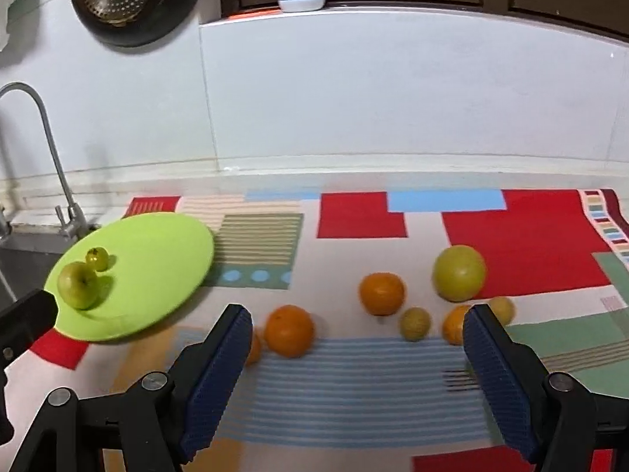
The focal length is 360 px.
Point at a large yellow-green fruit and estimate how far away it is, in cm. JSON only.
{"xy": [459, 271], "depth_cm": 29.9}
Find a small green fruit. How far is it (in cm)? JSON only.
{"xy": [98, 259], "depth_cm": 32.9}
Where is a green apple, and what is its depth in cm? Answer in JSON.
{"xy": [79, 284], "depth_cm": 27.1}
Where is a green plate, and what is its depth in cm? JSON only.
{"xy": [159, 252], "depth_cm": 37.3}
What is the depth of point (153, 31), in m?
0.358
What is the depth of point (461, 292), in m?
0.299
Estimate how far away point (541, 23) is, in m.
0.395
